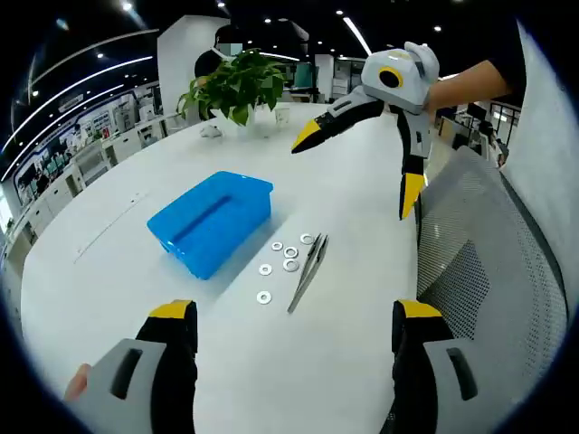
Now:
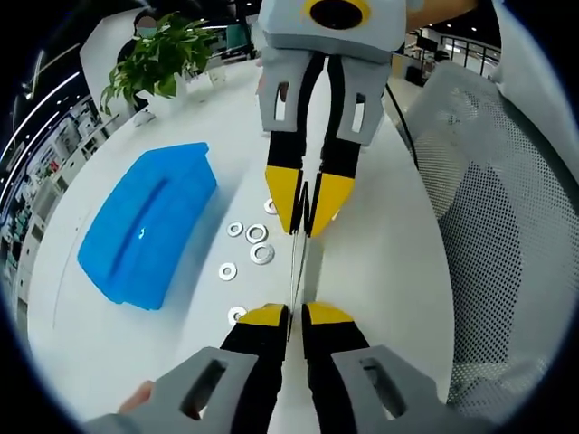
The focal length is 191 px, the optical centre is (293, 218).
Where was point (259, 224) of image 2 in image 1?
[294, 247]
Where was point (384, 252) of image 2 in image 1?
[368, 286]
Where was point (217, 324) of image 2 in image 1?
[247, 298]
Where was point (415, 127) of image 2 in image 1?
[427, 204]
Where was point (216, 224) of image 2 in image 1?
[264, 240]
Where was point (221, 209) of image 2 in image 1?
[269, 232]
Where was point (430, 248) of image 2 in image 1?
[403, 292]
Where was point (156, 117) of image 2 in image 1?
[223, 135]
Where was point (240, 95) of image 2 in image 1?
hidden
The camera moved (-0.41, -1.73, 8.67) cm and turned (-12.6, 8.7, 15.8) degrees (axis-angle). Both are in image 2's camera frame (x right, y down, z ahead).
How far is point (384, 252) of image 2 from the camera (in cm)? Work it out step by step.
Same point in image 1: (368, 286)
Lens distortion: too large to triangulate
Depth ≈ 14.1 cm
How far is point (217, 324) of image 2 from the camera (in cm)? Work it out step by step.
Same point in image 1: (247, 298)
Lens distortion: too large to triangulate
Depth ≈ 11.7 cm
